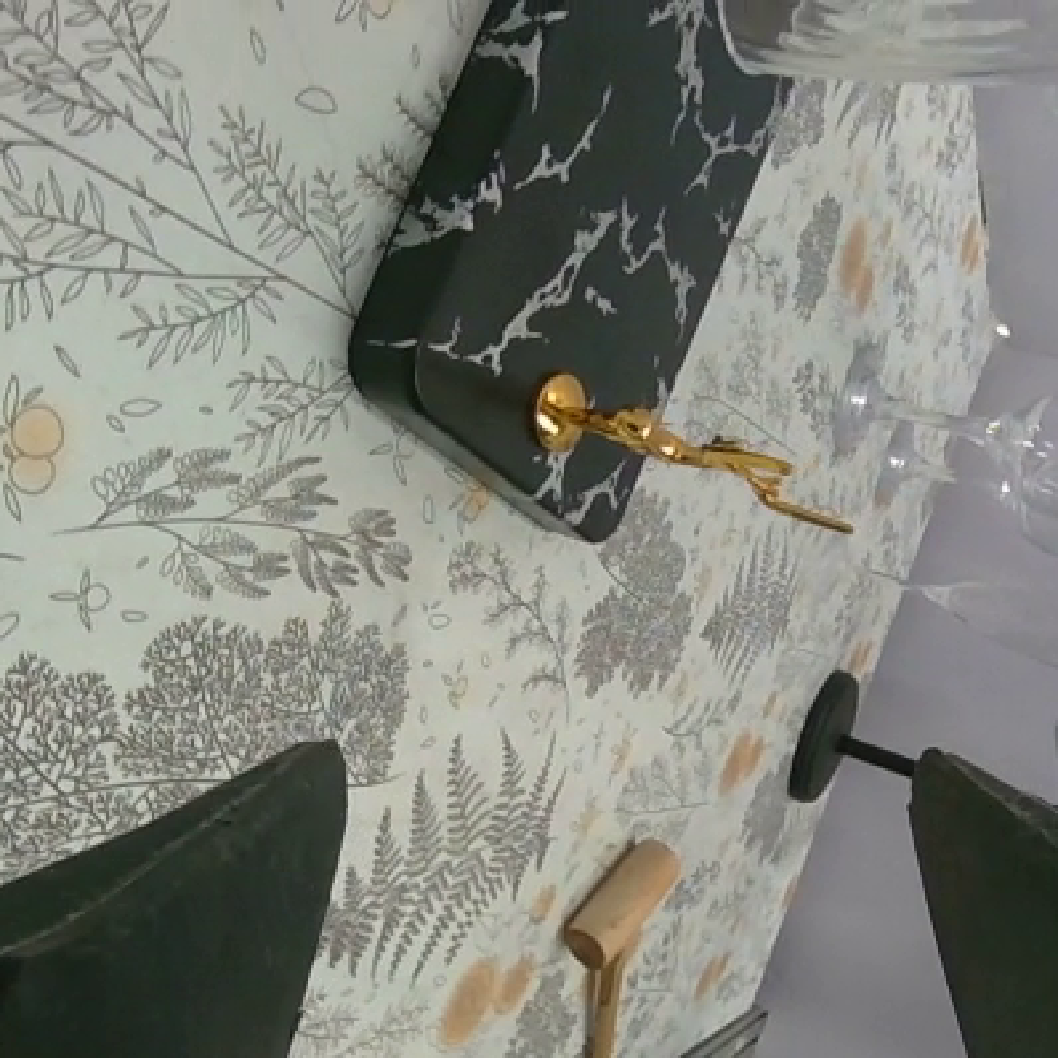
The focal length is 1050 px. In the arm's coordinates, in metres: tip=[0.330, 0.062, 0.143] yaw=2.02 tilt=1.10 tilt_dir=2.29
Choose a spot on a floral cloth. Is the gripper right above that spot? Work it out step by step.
Floral cloth: at (123, 546)
Spot straight below the gripper: (43, 555)
Error right in the image ≈ 0.017 m
Error up in the image ≈ -0.007 m
Image right, in the arm's axes = (cos(yaw), sin(yaw)) = (cos(2.02), sin(2.02)) = (-0.434, 0.901)
Image up, in the arm's axes = (-sin(yaw), cos(yaw)) = (-0.901, -0.434)
Move = error right × image right + error up × image up = 0.017 × (-0.434, 0.901) + (-0.007) × (-0.901, -0.434) = (-0.001, 0.018) m
New position = tip + move = (0.330, 0.062) + (-0.001, 0.018) = (0.329, 0.080) m
Length of the move = √((-0.001)² + 0.018²) = 0.018 m
Lined up (within 0.02 m)? 0.018 < 0.02, so yes
